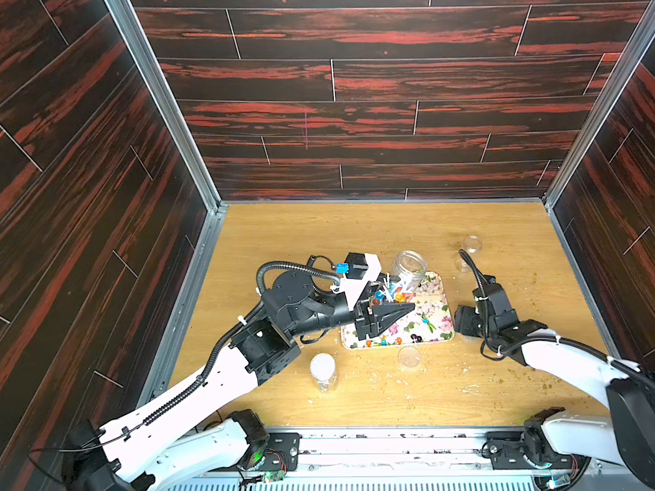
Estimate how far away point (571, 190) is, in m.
1.14
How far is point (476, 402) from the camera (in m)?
0.82
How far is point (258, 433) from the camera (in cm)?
65.7
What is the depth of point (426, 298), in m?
0.98
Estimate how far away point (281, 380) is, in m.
0.85
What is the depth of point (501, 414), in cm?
80.2
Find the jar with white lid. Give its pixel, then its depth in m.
(322, 365), 0.762 m
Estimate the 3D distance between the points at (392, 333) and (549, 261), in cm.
54.6
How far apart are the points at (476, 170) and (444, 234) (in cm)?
23.2
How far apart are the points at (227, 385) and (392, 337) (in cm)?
50.8
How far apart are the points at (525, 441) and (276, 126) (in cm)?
96.5
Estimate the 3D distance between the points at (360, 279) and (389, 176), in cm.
70.6
